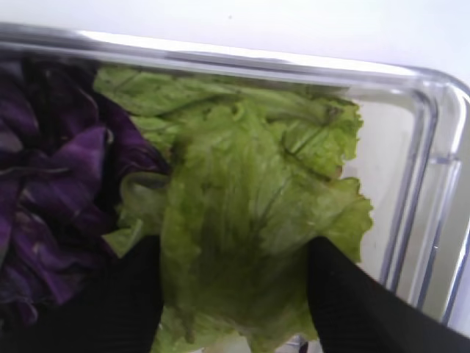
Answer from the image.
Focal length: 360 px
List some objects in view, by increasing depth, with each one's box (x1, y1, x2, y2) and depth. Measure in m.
- purple cabbage piece: [0, 60, 169, 325]; 0.122 m
- clear plastic container: [0, 25, 470, 323]; 0.144 m

